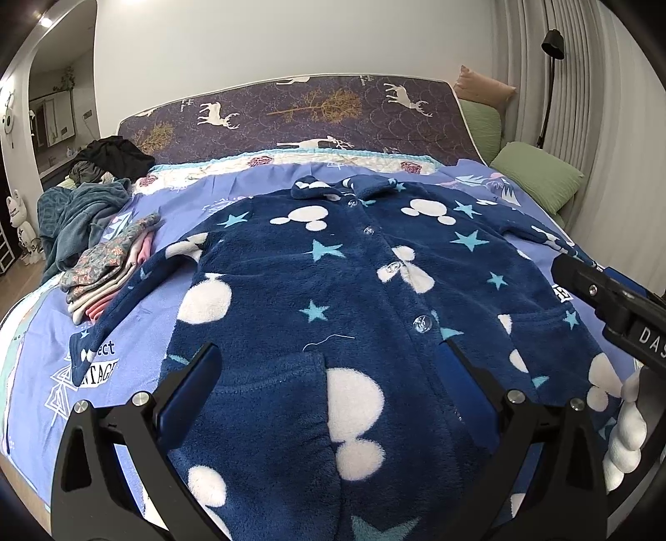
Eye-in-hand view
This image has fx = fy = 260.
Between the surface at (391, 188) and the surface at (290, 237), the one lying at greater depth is the surface at (391, 188).
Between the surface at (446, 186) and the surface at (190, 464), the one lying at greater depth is the surface at (446, 186).
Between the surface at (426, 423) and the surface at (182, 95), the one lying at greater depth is the surface at (182, 95).
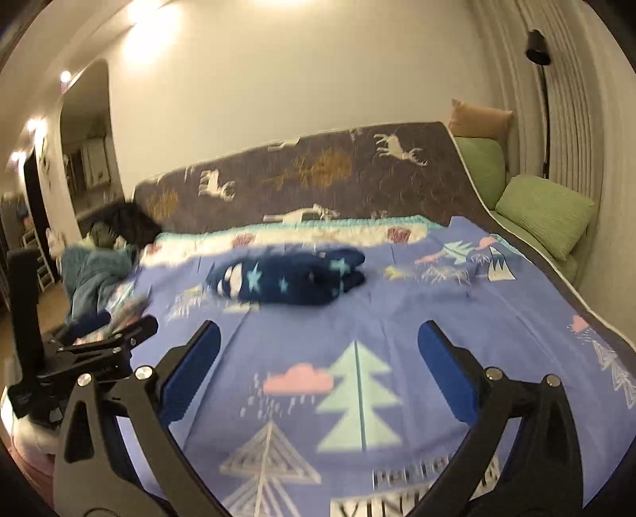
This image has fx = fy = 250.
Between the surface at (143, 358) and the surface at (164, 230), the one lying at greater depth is the surface at (164, 230).
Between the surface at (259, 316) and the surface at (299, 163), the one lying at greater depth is the surface at (299, 163).
